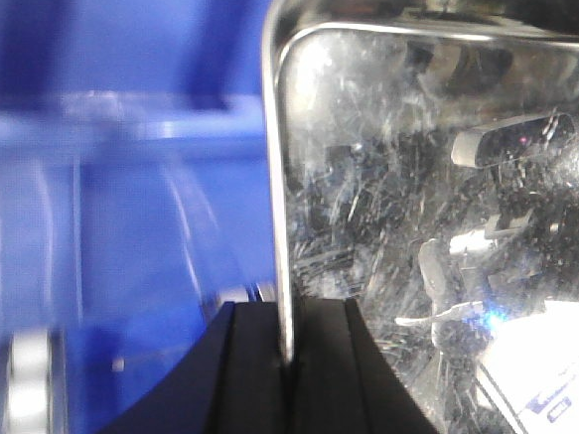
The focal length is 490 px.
Where along the depth axis is the spot at column 326, row 186, counting from the camera? Measure in inches. Digits only.
=> 5.7
In this picture, how far from the camera is the spot at column 404, row 84? Measure in inches. Digits only.
=> 6.0
Estimate the distance from the camera to the spot at column 218, row 327. Measure in inches. Digits only.
=> 3.8
how far away is the spot at column 431, row 339 from the spot at column 352, row 345
Measure in inches. Digits only.
=> 2.8
Let me know the depth of the spot at column 352, row 345. Measure in inches. Digits only.
=> 3.6
Report the point-to-point distance between the spot at column 174, row 160 and the spot at column 326, row 186. Measure in inches. Digits only.
=> 5.1
distance from camera to the spot at column 145, row 65? Measure in inches. Digits only.
=> 16.6
